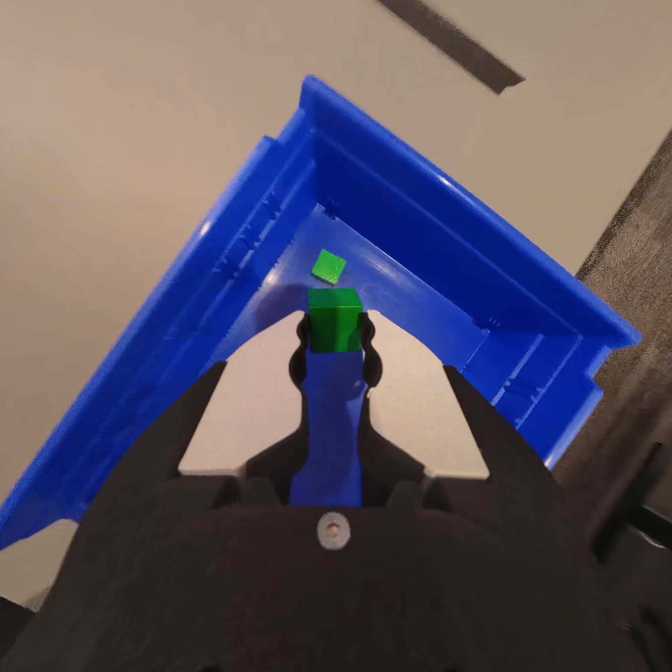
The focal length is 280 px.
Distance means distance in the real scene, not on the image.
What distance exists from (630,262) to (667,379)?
1.551 ft

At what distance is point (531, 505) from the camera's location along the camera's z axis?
5.7cm

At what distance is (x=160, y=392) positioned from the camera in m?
0.192

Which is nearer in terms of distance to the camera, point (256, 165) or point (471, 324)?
point (256, 165)

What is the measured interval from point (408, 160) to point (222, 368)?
5.04 inches

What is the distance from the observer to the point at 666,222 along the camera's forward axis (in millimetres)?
1033

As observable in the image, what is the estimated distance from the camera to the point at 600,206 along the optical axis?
24.8 cm

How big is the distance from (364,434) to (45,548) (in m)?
0.332

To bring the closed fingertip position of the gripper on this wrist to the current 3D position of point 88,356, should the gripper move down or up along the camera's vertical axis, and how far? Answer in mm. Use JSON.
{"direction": "down", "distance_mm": 26}

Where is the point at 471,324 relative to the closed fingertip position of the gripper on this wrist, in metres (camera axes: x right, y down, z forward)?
(0.117, -0.001, 0.100)

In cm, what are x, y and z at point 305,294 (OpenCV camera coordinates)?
(-2.5, -3.5, 23.3)

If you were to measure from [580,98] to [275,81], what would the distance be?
0.844ft

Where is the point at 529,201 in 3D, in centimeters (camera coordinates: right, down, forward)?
(16.7, -11.7, 24.4)

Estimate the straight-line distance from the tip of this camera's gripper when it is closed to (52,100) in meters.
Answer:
0.283

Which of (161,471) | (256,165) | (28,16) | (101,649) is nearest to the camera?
(101,649)

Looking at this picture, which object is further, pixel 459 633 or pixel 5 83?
pixel 5 83

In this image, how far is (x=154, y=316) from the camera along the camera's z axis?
0.448ft

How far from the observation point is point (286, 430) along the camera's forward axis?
71 millimetres

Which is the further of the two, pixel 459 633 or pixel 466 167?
pixel 466 167

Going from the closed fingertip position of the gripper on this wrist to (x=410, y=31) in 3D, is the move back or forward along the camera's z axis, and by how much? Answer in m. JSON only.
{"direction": "forward", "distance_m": 0.085}

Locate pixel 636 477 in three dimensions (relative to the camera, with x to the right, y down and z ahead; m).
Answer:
(1.161, 0.547, 1.089)

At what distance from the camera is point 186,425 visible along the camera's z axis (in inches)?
2.83

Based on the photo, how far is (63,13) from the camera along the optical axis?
211 mm

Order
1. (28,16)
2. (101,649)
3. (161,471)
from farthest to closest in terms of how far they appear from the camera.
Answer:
(28,16) → (161,471) → (101,649)

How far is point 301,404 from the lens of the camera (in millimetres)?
78

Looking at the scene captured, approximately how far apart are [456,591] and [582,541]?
0.095ft
